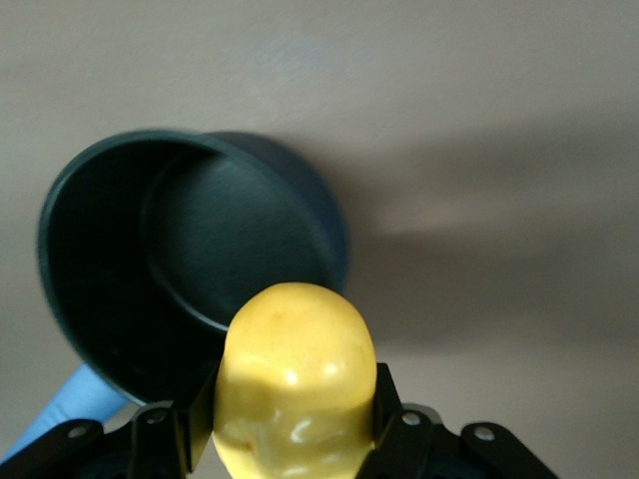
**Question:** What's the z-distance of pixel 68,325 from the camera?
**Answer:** 240 mm

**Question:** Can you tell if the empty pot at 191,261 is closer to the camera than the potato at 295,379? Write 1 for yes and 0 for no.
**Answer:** 0

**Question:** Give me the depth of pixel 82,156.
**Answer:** 202 mm

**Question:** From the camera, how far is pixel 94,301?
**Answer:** 256 mm

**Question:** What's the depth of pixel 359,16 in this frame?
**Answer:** 219 mm

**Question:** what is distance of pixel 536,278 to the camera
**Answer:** 242 mm

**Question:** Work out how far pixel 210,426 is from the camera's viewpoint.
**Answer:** 140 mm

